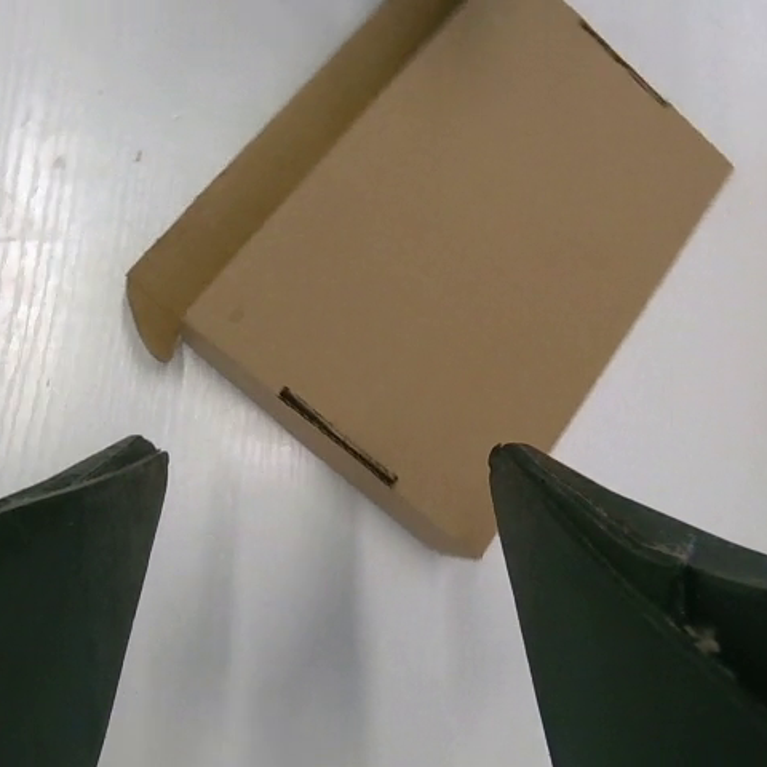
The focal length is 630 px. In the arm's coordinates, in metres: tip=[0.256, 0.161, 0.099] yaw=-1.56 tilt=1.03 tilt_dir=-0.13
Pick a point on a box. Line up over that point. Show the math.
Box: at (433, 248)
Going straight down, the gripper lands at: (276, 460)
Offset right in the image ≈ 0.051 m
Offset up in the image ≈ 0.074 m
Image right, in the arm's axes = (cos(yaw), sin(yaw)) = (cos(-1.56), sin(-1.56)) = (0.011, -1.000)
Image up, in the arm's axes = (-sin(yaw), cos(yaw)) = (1.000, 0.011)
Move = offset right × image right + offset up × image up = 0.051 × (0.011, -1.000) + 0.074 × (1.000, 0.011) = (0.075, -0.050) m
Target = tip + move = (0.256, 0.161) + (0.075, -0.050) = (0.331, 0.111) m
Distance to move = √(0.075² + (-0.050)²) = 0.090 m
Already lined up (within 0.02 m)? 0.090 ≥ 0.02, so no
